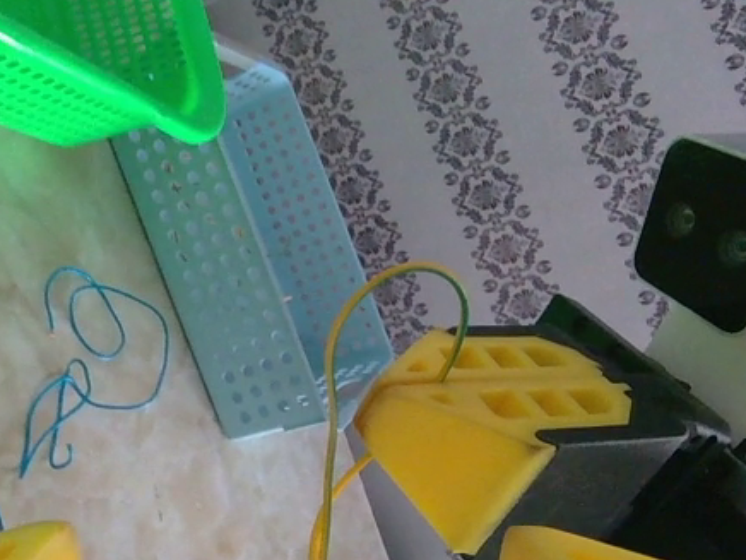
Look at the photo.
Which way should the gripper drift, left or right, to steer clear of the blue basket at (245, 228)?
right
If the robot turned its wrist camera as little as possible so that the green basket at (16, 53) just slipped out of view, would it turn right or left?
right
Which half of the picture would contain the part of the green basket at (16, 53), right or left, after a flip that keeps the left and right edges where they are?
left
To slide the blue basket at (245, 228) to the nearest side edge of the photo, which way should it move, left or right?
left
